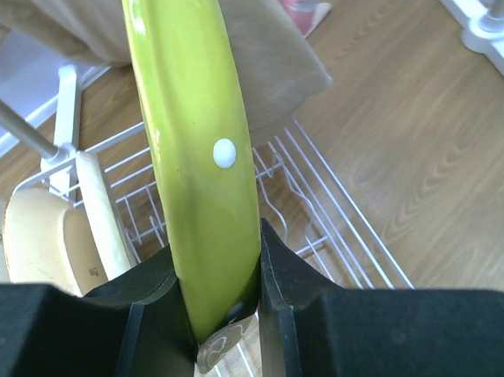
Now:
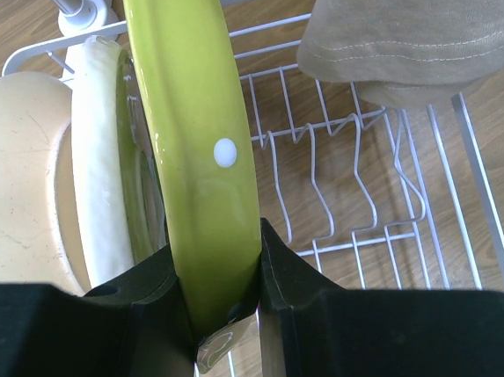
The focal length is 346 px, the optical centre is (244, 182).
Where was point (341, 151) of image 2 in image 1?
[264, 199]
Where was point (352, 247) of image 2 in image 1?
hidden
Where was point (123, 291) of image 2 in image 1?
on the gripper
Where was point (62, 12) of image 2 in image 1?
[43, 158]
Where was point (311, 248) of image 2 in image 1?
hidden
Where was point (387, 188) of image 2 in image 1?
[303, 214]
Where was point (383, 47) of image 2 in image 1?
hidden
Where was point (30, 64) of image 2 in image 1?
hidden
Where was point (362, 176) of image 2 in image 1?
[283, 211]
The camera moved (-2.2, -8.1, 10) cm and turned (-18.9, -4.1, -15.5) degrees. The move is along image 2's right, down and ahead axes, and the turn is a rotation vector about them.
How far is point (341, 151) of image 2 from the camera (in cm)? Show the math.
In image 1: (264, 199)
Lens distortion: small
Corrected for the turn = (264, 199) rotated by (18.9, 4.1, 15.5) degrees = (301, 92)
Shift in y = 92 - 151 = -59 px
Pixels from centre = 92 - 182 = -90 px
Depth = (focal length * move down - pixels from centre * move ahead) / shift = (346 * (-8.1) - (-90) * 10) / (-59) = (-2802.6 - (-900)) / (-59) = -1902.6 / (-59) = 32.2 cm
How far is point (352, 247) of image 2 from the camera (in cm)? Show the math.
In image 1: hidden, so can't triangulate
Estimated depth ≈ 30.9 cm
